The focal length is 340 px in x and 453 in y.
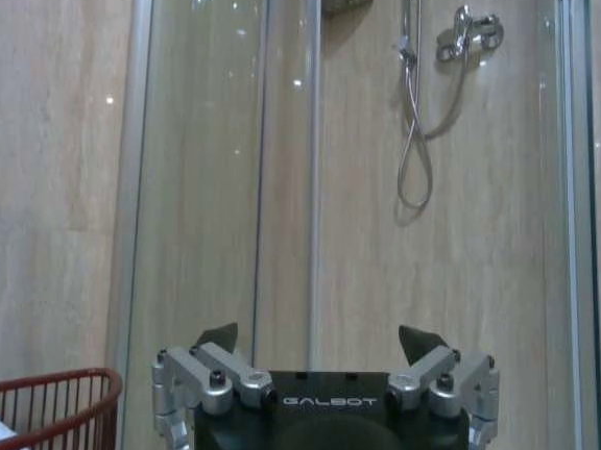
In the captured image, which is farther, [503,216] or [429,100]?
[429,100]

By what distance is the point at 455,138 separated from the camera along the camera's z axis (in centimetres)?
115.9

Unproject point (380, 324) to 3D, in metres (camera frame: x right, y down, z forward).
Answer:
(0.292, 0.270, 1.223)

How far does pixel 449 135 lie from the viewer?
1.170 meters

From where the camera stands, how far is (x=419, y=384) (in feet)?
0.423

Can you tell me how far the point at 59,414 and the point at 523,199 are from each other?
4.061 feet

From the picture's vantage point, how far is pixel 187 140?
2.239ft

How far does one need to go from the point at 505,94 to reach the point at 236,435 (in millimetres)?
1250

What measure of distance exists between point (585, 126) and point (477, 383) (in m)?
0.743

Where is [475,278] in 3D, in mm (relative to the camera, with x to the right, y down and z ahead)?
(565, 129, 1080)

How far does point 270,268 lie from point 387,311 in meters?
0.791

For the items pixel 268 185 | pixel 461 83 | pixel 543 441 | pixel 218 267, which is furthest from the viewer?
pixel 461 83

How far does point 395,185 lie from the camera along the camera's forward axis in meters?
1.249

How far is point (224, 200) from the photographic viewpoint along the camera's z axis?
1.997ft

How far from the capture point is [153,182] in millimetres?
731

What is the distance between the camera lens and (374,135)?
4.319 ft

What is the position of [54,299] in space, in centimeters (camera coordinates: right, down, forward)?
(-45.7, 10.4, 63.0)

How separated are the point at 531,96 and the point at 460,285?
0.500 m

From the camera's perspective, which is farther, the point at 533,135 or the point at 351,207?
the point at 351,207

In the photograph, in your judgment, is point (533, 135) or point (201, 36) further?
point (533, 135)

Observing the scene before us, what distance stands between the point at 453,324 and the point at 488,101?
1.865 ft

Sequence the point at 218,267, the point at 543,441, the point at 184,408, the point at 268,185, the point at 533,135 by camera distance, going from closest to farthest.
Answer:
the point at 184,408
the point at 268,185
the point at 218,267
the point at 543,441
the point at 533,135

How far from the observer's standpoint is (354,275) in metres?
1.292
